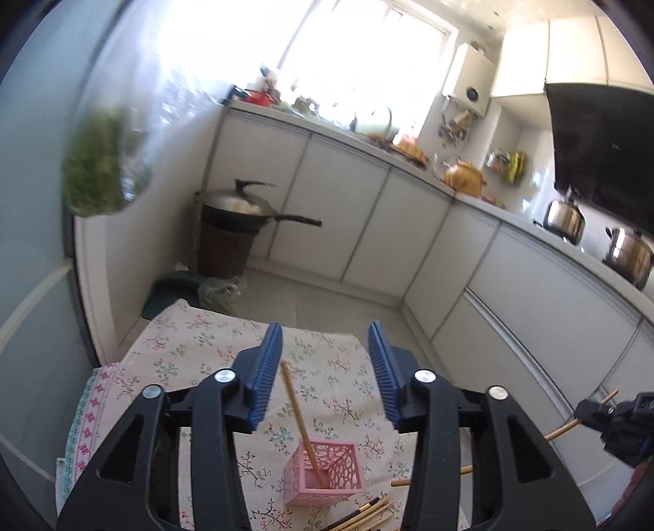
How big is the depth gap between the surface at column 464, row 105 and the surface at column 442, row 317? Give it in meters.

0.27 meters

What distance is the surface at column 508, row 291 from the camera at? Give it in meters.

0.75 meters

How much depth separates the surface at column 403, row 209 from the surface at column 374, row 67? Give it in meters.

0.18 meters

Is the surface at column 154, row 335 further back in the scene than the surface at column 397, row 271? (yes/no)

no

